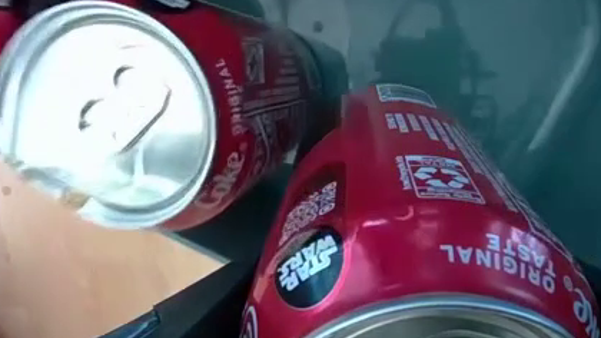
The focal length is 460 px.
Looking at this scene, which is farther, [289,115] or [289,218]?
[289,115]

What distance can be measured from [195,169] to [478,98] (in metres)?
0.151

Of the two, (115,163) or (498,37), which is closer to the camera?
(115,163)

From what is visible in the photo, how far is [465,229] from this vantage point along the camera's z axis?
2.64 inches

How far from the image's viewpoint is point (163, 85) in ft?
0.368

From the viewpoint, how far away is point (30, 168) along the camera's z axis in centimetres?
12.2

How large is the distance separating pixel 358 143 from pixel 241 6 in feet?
0.500

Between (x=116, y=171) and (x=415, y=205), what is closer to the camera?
(x=415, y=205)

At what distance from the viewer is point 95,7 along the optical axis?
112 millimetres

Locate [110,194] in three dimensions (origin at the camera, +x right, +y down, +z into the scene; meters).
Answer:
(-0.047, 0.006, 0.120)

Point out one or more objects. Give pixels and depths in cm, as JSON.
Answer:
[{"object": "soda cans", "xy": [438, 234], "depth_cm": 6.6}]

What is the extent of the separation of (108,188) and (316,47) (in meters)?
0.134

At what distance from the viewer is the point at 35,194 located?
27.1cm

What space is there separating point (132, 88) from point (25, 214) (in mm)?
203

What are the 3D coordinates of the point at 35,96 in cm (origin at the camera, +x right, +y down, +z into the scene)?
(-6.3, -1.7, 11.8)

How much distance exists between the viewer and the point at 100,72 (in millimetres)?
114

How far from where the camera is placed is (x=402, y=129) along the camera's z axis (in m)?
0.101

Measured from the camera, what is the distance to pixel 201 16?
12.0 cm
